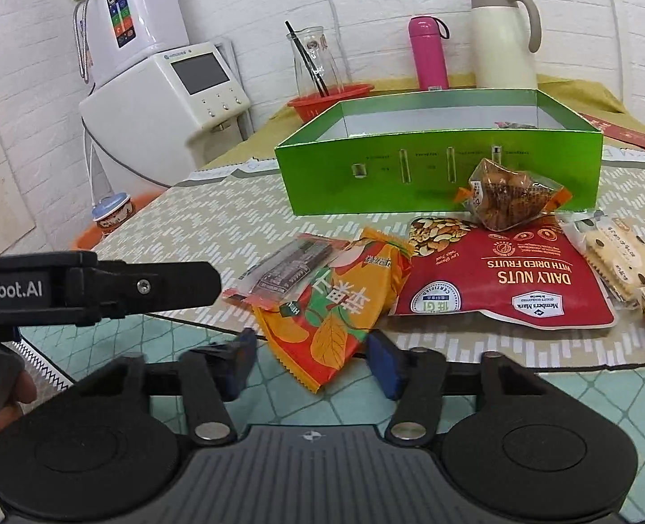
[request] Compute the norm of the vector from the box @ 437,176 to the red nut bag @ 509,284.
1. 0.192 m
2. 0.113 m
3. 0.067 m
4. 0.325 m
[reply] 2
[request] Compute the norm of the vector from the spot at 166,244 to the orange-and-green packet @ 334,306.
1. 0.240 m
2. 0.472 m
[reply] 1
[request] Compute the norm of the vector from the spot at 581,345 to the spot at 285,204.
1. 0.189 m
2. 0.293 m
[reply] 2
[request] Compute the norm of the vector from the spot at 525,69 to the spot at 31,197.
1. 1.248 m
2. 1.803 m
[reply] 1
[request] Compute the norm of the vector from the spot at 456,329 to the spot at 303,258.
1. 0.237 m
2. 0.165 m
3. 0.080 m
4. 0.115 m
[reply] 4
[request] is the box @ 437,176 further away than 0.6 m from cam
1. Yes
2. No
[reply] 2
